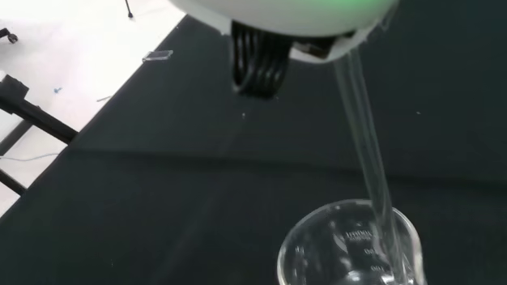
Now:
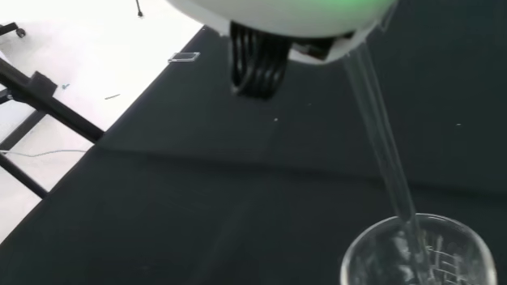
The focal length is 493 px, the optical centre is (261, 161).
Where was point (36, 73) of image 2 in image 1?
[7, 76]
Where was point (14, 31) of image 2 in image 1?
[6, 37]
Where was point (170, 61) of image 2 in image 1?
[144, 60]
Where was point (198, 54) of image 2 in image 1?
[171, 53]
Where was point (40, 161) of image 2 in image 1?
[32, 165]
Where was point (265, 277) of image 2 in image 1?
[226, 271]
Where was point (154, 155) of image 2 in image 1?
[125, 154]
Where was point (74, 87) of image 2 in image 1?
[66, 90]
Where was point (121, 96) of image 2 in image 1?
hidden
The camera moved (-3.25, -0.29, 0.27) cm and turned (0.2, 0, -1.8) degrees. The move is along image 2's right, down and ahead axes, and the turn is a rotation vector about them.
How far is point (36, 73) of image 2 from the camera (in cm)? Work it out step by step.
In image 1: (7, 76)
Lens distortion: small
With the camera's turn undone = (7, 76) rotated by (-0.2, 0, 1.8) degrees = (10, 70)
Shift in x = 10 - 36 = -26 px
Pixels from centre = 10 - 261 = -251 px
Depth = (focal length * move right - pixels from centre * move ahead) / shift = (493 * (-3.25) - (-251) * 0.27) / (-26) = (-1602.25 - (-67.77)) / (-26) = -1534.48 / (-26) = 59.0 cm
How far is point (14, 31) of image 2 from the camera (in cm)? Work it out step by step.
In image 1: (6, 37)
Lens distortion: small
With the camera's turn undone = (6, 37) rotated by (-0.2, 0, 1.8) degrees = (10, 31)
Shift in x = 10 - 14 = -4 px, too small to triangulate
Estimated depth ≈ 351.0 cm
